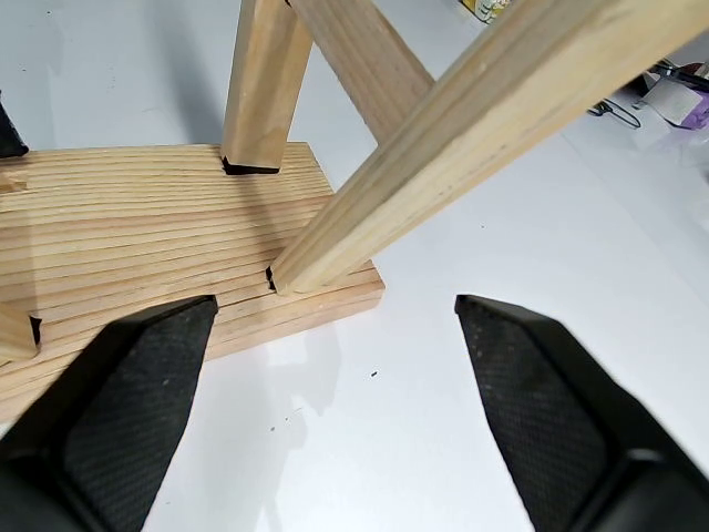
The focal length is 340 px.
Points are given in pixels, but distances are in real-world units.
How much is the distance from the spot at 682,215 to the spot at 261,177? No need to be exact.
Approximately 56 cm.
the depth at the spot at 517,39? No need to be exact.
Approximately 7 cm.
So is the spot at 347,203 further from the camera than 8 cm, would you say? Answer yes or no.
Yes.
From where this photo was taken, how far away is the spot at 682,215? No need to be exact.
Approximately 45 cm.
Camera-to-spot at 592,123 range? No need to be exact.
Approximately 52 cm.
